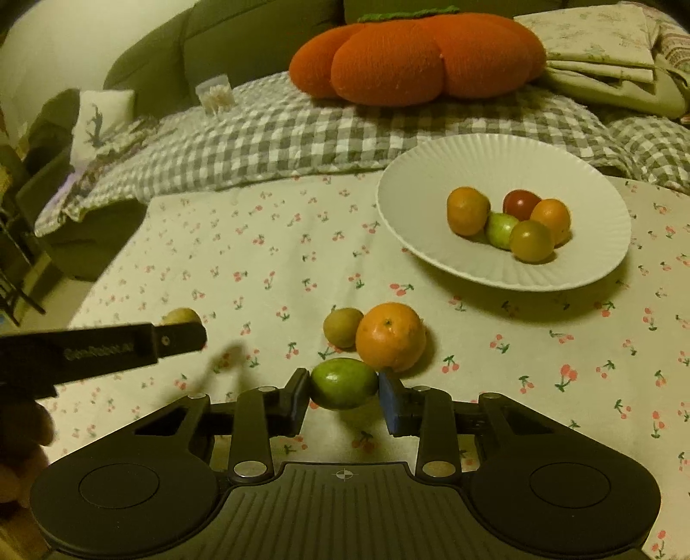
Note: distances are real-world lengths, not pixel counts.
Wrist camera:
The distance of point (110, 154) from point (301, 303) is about 36.0 in.
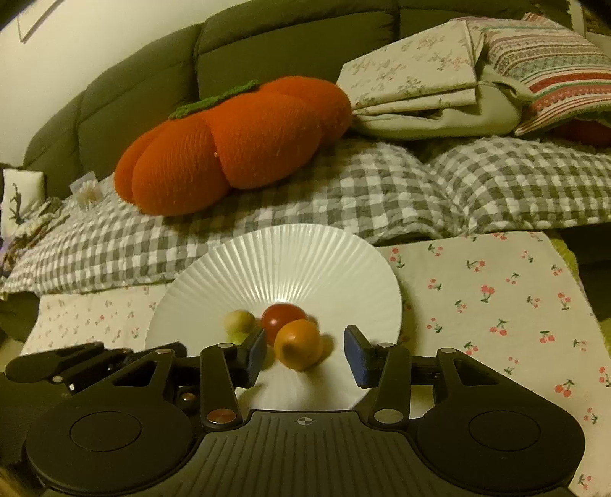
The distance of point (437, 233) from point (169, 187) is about 11.3 in.
